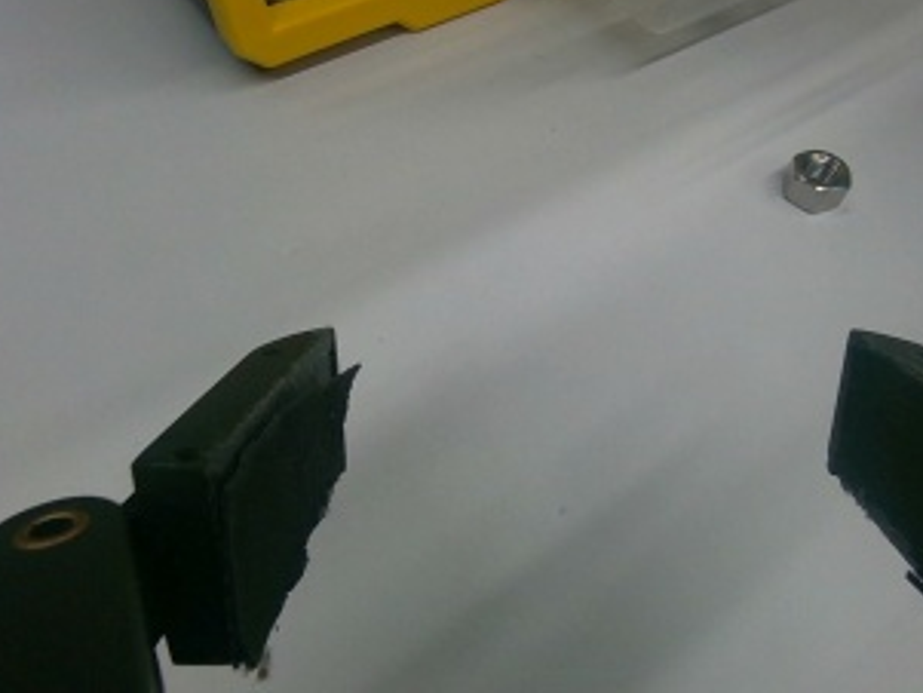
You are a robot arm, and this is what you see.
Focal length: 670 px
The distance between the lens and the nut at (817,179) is 0.25 m.
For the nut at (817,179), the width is 0.02 m.
